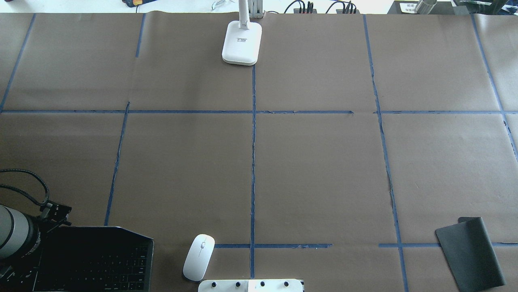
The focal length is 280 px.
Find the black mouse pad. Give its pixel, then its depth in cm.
(468, 252), 75.5 cm
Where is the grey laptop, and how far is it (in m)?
(72, 259), 0.731 m
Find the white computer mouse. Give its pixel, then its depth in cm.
(201, 248), 72.9 cm
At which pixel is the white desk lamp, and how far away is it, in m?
(241, 46), 0.957 m
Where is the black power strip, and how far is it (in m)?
(310, 8), 1.112 m
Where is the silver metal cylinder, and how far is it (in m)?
(424, 7), 1.078 m
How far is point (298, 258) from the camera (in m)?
0.743
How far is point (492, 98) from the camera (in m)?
0.923
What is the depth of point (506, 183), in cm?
82.2
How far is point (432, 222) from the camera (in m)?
0.786
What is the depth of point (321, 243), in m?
0.758
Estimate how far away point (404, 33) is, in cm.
101.7
